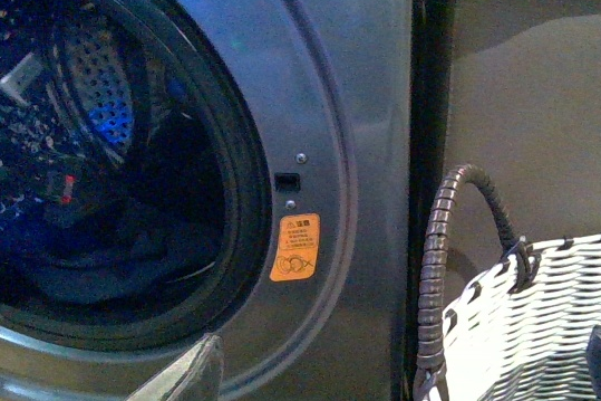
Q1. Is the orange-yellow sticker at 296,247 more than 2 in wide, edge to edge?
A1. no

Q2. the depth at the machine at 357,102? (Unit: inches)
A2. 11.6 in

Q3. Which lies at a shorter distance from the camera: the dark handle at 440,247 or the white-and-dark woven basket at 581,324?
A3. the dark handle

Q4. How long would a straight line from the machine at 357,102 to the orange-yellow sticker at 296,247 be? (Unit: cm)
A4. 12.5 cm

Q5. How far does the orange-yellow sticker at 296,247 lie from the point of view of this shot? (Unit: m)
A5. 0.355 m

